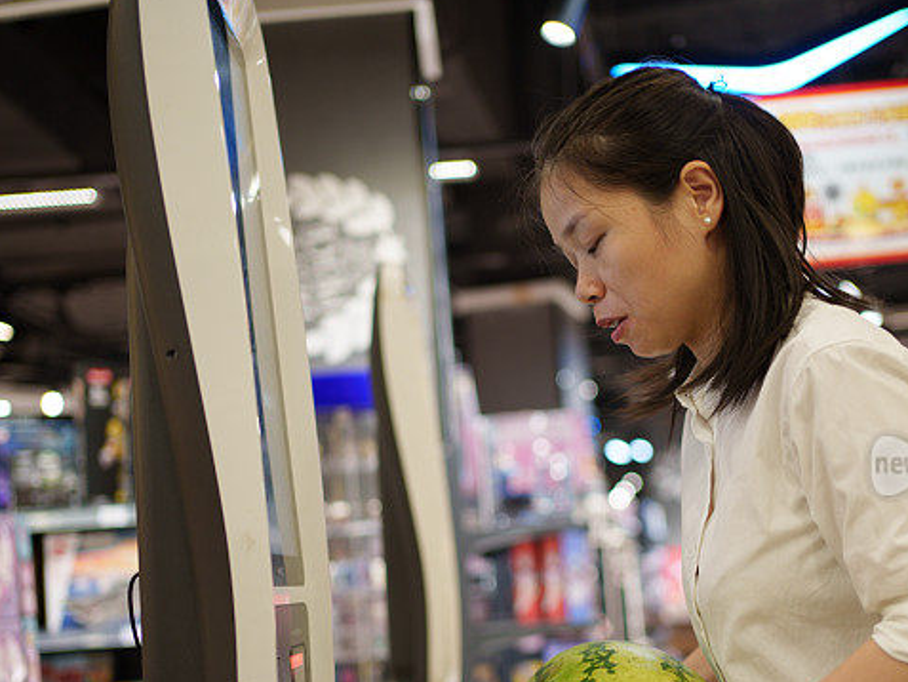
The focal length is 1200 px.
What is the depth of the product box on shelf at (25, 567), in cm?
457.4
